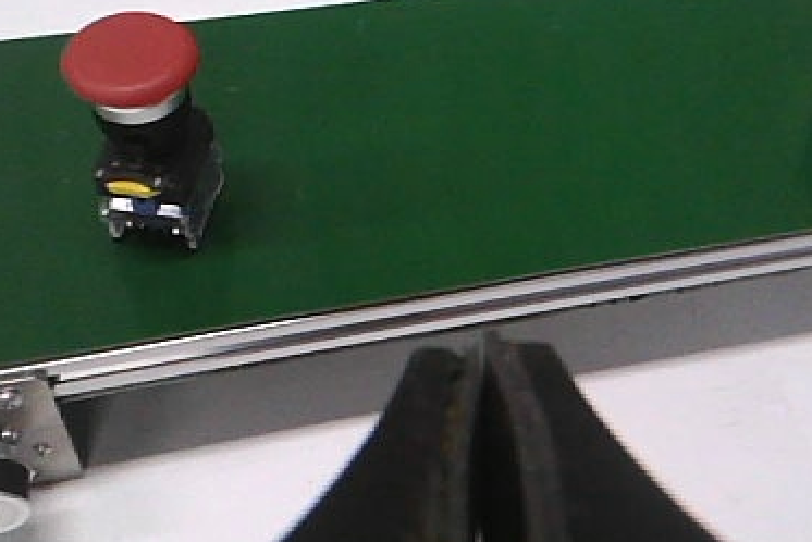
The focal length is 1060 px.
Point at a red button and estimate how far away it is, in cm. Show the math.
Location: (133, 57)
Edges: (62, 60), (199, 60)
Size in pixels = 199 − 62 = 137 px
Actual size ≈ 3.8 cm
Distance from the camera = focal length × actual size / size in pixels = 1060 × 3.8 / 137 = 29.4 cm
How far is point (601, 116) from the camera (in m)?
0.405
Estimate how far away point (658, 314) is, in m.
0.433
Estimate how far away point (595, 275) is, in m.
0.361
